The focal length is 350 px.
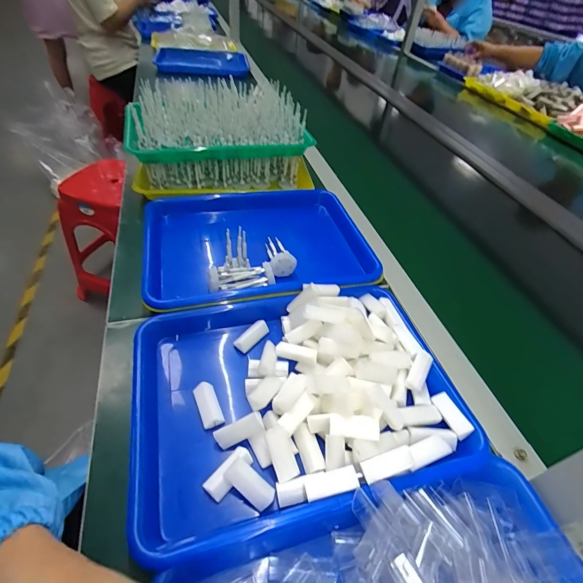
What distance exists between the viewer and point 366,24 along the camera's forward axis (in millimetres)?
1915

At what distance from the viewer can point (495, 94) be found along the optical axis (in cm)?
123.7

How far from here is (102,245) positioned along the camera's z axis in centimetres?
124.6

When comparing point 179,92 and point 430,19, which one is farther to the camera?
point 430,19

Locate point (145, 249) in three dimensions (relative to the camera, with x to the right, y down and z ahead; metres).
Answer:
(-0.211, -0.060, 0.499)

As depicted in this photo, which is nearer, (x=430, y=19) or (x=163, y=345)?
(x=163, y=345)

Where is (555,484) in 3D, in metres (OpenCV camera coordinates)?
(0.230, 0.168, 0.300)

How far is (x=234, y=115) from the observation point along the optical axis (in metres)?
0.663

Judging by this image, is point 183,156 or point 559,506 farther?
point 183,156

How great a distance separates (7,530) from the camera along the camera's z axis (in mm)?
206

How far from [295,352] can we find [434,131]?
1.630m

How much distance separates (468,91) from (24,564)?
1.701 metres

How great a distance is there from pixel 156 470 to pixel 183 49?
4.568 feet

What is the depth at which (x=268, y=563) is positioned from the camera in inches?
10.94

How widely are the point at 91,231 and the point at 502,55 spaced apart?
1712 millimetres

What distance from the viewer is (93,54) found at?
1.473 m

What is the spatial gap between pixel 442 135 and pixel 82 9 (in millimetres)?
1683

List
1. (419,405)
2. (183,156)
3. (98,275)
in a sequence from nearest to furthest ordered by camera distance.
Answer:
1. (419,405)
2. (183,156)
3. (98,275)

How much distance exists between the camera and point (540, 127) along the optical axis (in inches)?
45.64

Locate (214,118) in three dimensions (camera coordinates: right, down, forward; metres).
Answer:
(-0.142, -0.318, 0.634)

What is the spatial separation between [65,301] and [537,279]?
2107 mm

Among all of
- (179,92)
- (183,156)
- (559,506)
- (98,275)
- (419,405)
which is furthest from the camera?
(98,275)

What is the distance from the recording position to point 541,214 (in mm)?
1553
